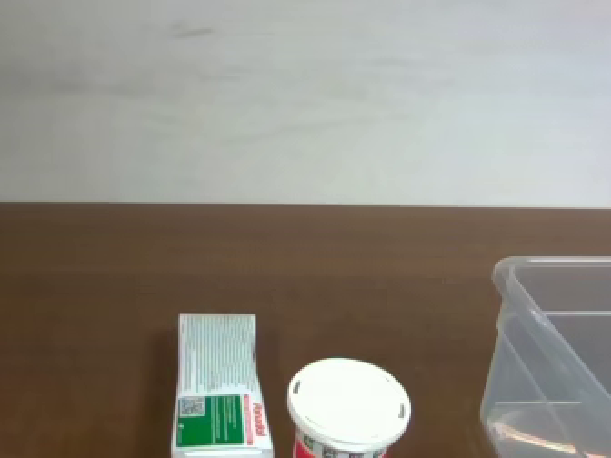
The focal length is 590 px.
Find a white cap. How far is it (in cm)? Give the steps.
Location: (348, 402)
Endpoints: (290, 405), (410, 405)
Apparent size = 410 − 290 = 120 px
Physical size ≈ 3.3 cm
Distance from the camera = focal length × physical size ÷ apparent size = 590 × 3.3 ÷ 120 = 16.2 cm
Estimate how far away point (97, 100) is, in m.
0.57
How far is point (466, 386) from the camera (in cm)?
37.7
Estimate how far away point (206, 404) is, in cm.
31.6
